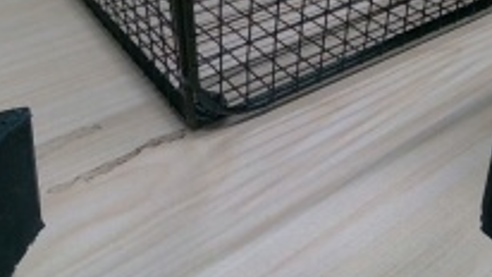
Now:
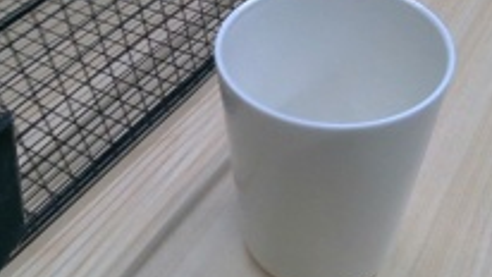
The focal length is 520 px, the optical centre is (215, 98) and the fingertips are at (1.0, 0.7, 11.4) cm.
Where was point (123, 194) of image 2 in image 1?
[398, 82]
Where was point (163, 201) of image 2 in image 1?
[445, 97]
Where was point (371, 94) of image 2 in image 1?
out of view
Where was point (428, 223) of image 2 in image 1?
out of view
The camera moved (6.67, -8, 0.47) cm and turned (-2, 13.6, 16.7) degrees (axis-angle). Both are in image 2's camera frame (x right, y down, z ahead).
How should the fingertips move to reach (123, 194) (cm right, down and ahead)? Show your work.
Match in image 1: (398, 82)
Lens distortion: small
Corrected for the turn = (398, 82) rotated by (2, -13.6, -16.7) degrees = (256, 33)
Disparity in y = 33 - 194 = -161 px
Pixels from centre = 33 - 98 = -65 px
Depth = (focal length * move down - pixels from centre * move ahead) / disparity = (520 * (-8) - (-65) * 0.47) / (-161) = (-4160 - (-30.55)) / (-161) = -4129.45 / (-161) = 25.6 cm
Right of the camera = (x - centre x) * depth / focal length = (123 - 215) * 25.6 / 520 = -4.5 cm
Down from the camera = (y - centre y) * depth / focal length = (194 - 98) * 25.6 / 520 = 4.7 cm
From the fingertips = (right, down, depth) - fingertips = (-4.5, 4.7, 25.6) - (1.0, 0.7, 11.4) = (-5.5, 4.0, 14.2) cm
Between the fingers? no
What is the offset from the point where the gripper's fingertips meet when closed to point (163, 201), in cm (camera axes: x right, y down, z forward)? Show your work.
Match in image 1: (445, 97)
Lens distortion: small
Corrected for the turn = (445, 97) rotated by (2, -13.6, -16.7) degrees = (299, 35)
Disparity in y = 35 - 201 = -166 px
Pixels from centre = 35 - 98 = -63 px
Depth = (focal length * move down - pixels from centre * move ahead) / disparity = (520 * (-8) - (-63) * 0.47) / (-166) = (-4160 - (-29.61)) / (-166) = -4130.39 / (-166) = 24.9 cm
Right of the camera = (x - centre x) * depth / focal length = (163 - 215) * 24.9 / 520 = -2.5 cm
Down from the camera = (y - centre y) * depth / focal length = (201 - 98) * 24.9 / 520 = 4.9 cm
From the fingertips = (right, down, depth) - fingertips = (-2.5, 4.9, 24.9) - (1.0, 0.7, 11.4) = (-3.5, 4.2, 13.5) cm
Between the fingers? no
